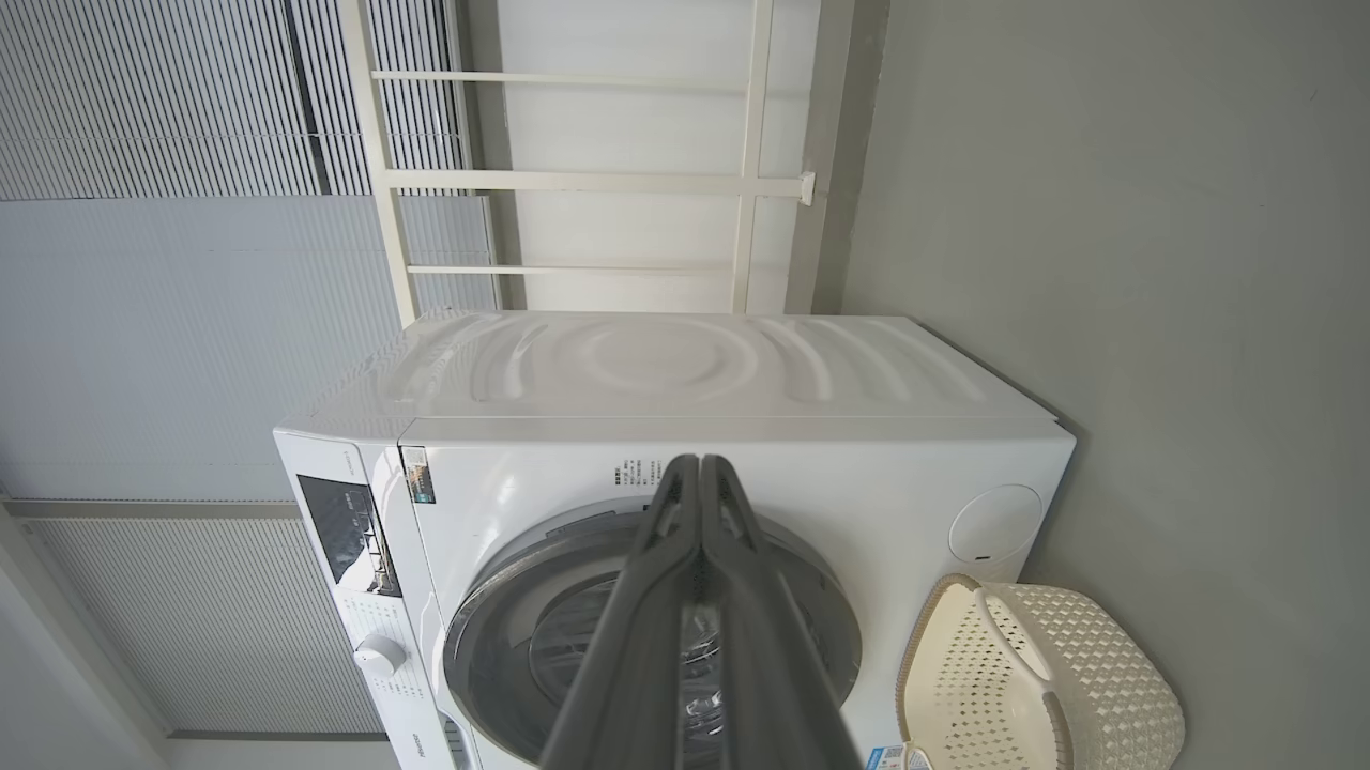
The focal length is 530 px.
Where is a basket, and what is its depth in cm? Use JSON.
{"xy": [982, 672], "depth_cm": 60.2}
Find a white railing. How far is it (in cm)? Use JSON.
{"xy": [744, 185], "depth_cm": 108.1}
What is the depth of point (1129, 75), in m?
0.455
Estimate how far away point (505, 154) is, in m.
1.126
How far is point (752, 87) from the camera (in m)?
1.053
